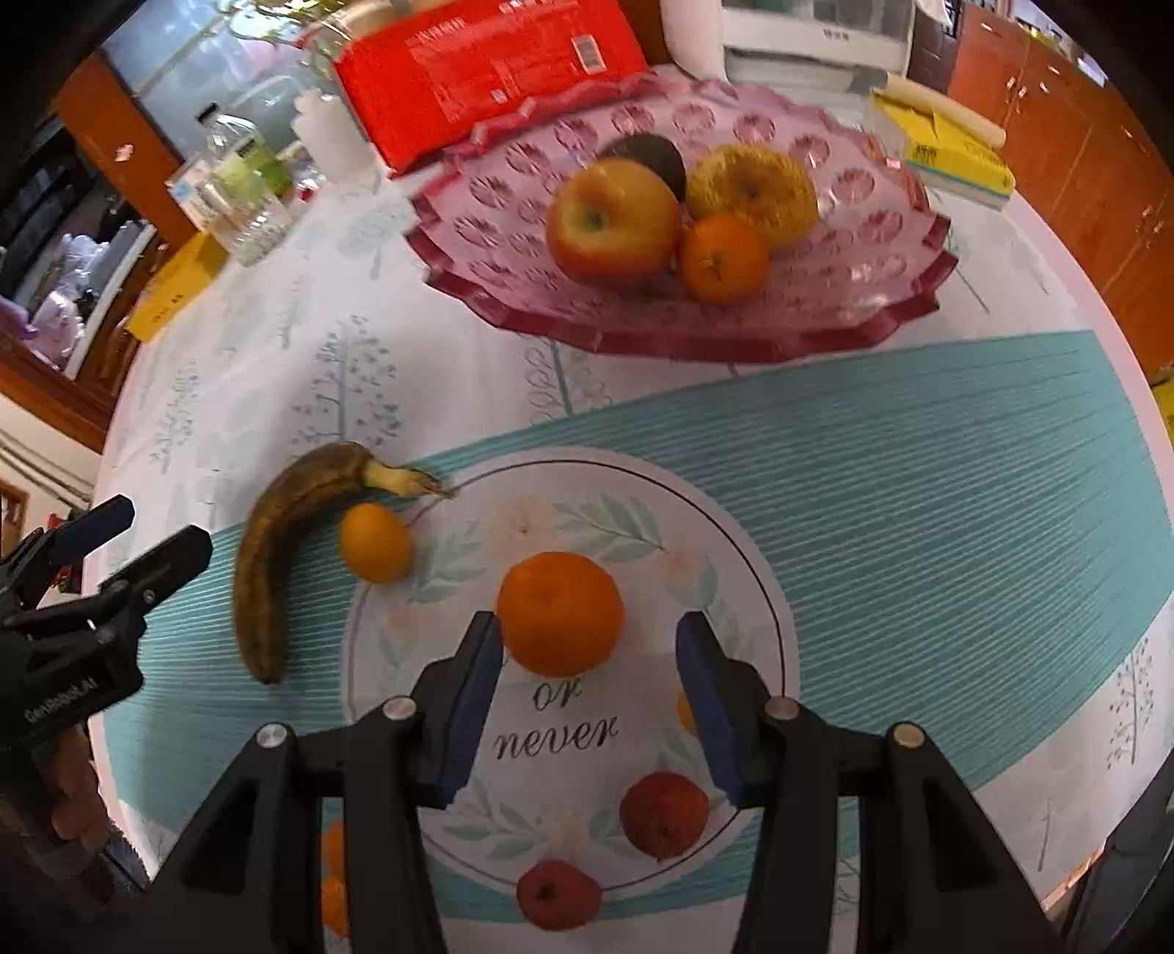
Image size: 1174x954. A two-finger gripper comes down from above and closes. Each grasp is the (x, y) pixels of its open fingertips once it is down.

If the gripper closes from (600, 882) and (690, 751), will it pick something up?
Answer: No

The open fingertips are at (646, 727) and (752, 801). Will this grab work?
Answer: No

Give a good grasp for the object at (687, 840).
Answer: [[592, 809], [735, 798]]

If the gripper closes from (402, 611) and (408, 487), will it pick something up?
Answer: No

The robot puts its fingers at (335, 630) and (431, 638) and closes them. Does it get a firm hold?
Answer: No

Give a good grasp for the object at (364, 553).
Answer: [[368, 605], [409, 493]]

